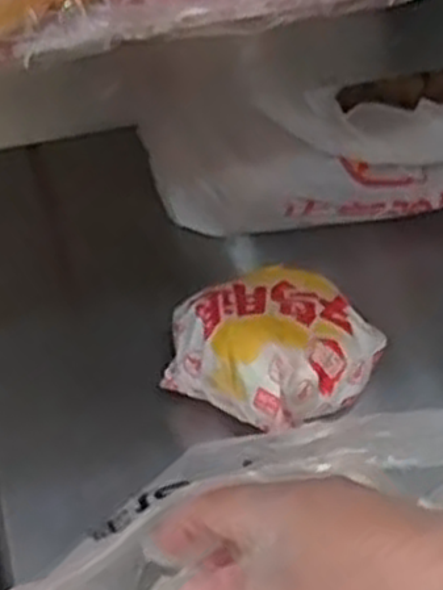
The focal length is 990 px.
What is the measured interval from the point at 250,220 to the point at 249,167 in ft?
0.120

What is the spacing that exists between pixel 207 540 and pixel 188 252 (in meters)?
0.342

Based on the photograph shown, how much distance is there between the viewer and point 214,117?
0.614 meters

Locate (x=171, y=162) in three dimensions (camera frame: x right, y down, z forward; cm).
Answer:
(-3.1, -8.3, 65.1)

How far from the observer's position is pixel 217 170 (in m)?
0.634

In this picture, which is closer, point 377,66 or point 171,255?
point 377,66

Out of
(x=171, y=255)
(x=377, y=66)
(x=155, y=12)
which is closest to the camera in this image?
(x=155, y=12)

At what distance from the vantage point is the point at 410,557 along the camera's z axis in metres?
0.324

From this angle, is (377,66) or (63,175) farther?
(63,175)

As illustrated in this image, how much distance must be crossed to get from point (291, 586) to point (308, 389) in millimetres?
207

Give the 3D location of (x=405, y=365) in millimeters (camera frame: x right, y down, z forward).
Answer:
(131, 50, 702)

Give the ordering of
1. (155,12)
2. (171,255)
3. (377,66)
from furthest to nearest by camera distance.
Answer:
(171,255), (377,66), (155,12)

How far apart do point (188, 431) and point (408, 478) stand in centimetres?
26.3

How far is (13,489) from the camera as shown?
587 millimetres

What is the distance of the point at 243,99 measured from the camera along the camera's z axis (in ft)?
1.982

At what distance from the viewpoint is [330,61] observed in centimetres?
58.5

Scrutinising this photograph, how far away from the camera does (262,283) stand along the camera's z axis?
587 mm

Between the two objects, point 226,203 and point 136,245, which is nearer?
point 226,203

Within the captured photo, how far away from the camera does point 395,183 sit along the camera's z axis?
63.2 centimetres

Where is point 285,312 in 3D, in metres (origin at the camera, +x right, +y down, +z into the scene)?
(0.036, 0.010, 0.557)

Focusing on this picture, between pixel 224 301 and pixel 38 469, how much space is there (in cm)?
15.8

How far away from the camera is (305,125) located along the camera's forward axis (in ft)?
1.984

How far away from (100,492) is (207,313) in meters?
0.117
